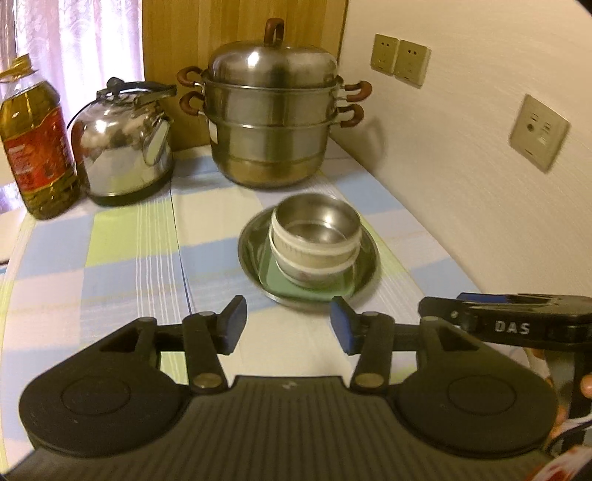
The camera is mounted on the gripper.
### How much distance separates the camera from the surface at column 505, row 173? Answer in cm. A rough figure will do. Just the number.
34

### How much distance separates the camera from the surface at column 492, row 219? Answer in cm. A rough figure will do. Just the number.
38

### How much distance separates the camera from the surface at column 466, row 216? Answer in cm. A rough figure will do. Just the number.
44

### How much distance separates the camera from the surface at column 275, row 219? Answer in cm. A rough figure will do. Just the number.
35

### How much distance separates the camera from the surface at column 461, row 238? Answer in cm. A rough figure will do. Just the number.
46

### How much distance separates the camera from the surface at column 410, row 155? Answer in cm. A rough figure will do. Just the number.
54

